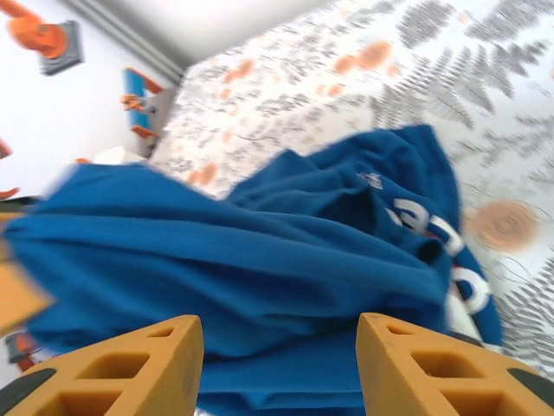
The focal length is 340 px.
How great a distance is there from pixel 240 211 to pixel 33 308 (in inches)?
3.25

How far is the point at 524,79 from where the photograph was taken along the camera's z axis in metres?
0.280

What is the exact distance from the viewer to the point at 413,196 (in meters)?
0.273

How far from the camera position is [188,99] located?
27.60 inches

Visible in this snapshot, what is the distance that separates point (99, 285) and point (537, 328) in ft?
0.834

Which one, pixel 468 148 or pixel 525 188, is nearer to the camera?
pixel 525 188

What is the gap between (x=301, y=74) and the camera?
482mm

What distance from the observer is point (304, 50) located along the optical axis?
49.9 centimetres

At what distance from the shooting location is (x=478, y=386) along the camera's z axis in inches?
2.33

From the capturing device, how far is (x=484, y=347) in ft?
0.703

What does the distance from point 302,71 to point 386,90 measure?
15.4 centimetres

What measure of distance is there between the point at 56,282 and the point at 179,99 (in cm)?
67.3

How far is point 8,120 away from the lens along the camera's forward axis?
59.8 cm

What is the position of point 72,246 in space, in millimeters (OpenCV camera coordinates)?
(-78, 15, 128)

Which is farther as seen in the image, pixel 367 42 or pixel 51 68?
pixel 51 68

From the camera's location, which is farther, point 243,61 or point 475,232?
point 243,61

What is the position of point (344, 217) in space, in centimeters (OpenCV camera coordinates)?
(5.2, 0.8, 26.3)
